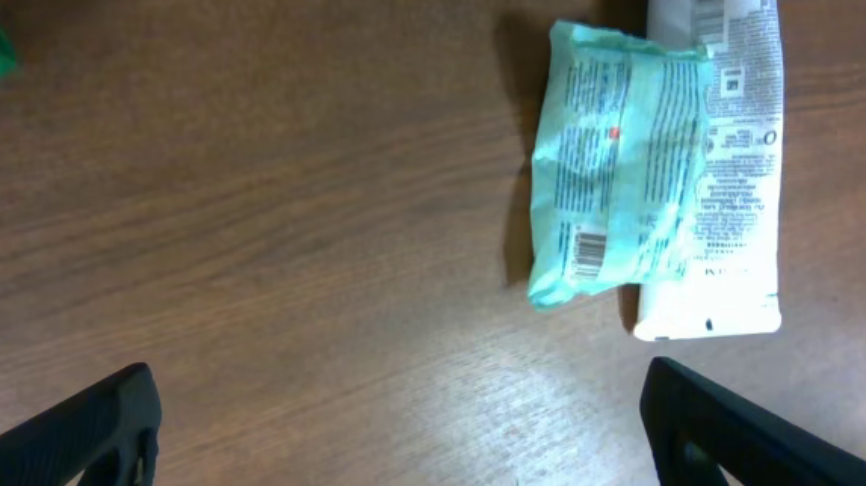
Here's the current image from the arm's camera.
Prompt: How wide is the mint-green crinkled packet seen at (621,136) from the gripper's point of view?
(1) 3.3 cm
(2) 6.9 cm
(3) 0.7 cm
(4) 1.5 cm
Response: (2)

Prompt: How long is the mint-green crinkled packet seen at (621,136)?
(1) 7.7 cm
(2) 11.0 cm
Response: (2)

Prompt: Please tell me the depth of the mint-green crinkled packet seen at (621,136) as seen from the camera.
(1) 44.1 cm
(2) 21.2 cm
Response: (2)

